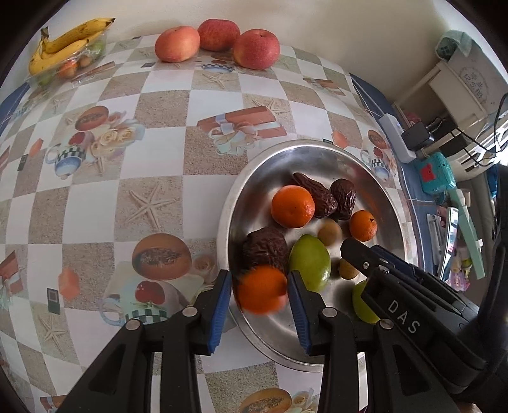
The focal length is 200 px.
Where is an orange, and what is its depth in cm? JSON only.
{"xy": [293, 207], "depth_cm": 16.8}
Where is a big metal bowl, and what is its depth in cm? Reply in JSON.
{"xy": [246, 213], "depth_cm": 17.4}
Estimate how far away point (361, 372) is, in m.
0.172
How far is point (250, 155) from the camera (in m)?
0.206
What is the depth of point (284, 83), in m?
0.259
